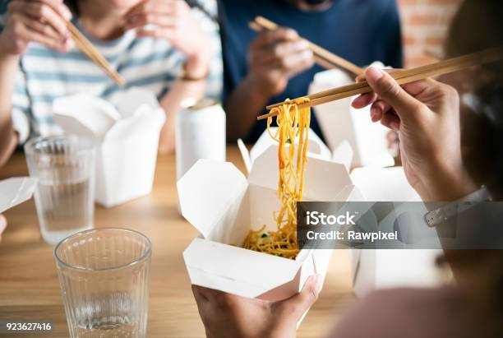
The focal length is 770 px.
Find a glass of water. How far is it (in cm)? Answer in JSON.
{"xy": [62, 184], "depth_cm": 86.9}
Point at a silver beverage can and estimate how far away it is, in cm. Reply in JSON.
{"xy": [199, 133], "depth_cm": 89.9}
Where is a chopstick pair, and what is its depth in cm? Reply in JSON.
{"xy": [316, 49], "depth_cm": 114.7}
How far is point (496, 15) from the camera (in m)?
0.56
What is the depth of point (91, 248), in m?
0.73
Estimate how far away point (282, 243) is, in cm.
76.9
